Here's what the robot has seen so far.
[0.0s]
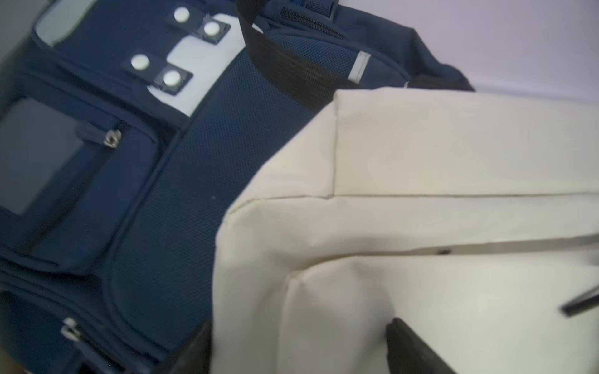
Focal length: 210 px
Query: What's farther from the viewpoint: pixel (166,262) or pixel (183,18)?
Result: pixel (183,18)
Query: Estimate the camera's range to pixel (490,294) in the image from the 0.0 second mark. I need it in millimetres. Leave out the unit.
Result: 92
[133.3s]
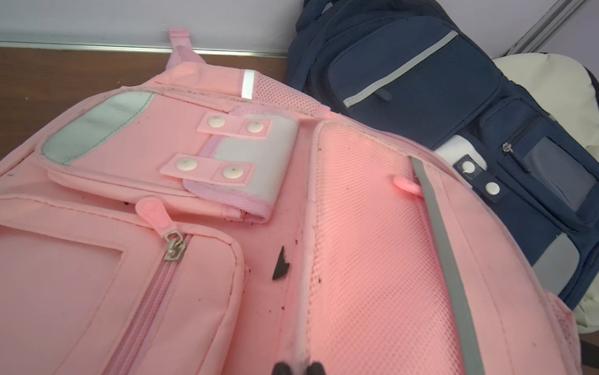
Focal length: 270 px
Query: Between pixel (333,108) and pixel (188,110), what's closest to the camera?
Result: pixel (188,110)
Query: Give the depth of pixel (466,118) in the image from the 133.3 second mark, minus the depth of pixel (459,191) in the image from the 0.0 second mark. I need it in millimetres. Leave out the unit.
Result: 226
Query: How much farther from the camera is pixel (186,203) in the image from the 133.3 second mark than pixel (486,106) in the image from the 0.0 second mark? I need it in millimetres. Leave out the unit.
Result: 57
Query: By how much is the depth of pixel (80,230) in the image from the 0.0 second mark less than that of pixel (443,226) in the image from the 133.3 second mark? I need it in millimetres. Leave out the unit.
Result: 44
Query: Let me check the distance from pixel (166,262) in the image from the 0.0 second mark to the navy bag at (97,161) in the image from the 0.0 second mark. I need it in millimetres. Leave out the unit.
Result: 84
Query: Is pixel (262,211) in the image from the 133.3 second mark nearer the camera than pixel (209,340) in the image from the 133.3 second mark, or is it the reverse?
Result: pixel (209,340) in the image from the 133.3 second mark
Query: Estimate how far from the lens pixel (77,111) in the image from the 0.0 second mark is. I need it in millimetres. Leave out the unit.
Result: 149
